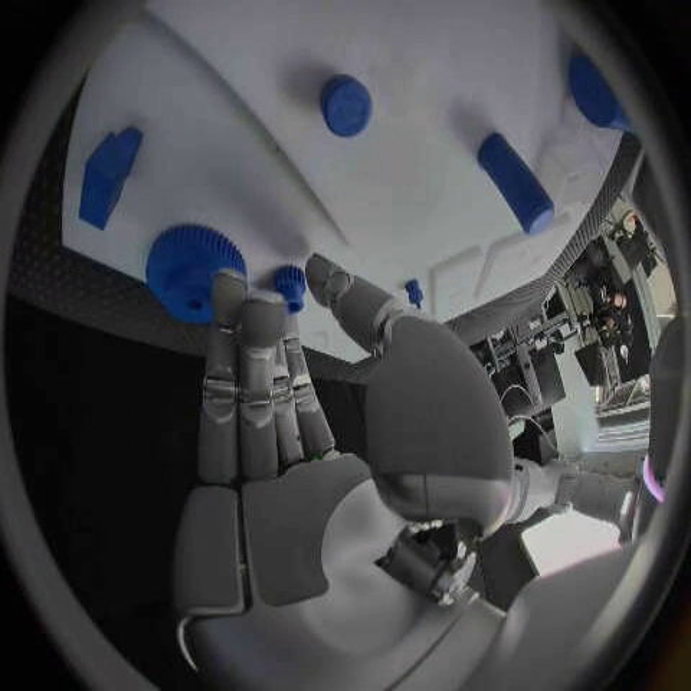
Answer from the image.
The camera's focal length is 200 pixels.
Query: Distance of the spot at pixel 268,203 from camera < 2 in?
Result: no
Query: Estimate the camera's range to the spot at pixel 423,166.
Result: Looks like 2.6 in.
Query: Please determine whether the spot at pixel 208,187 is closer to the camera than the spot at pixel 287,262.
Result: yes
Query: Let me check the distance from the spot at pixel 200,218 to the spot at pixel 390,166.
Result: 3.5 in
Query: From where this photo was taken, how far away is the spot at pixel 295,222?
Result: It's about 3.7 in away.
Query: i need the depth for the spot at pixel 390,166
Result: It's about 2.5 in away.
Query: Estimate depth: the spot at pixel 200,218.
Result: Its depth is about 2.8 in.
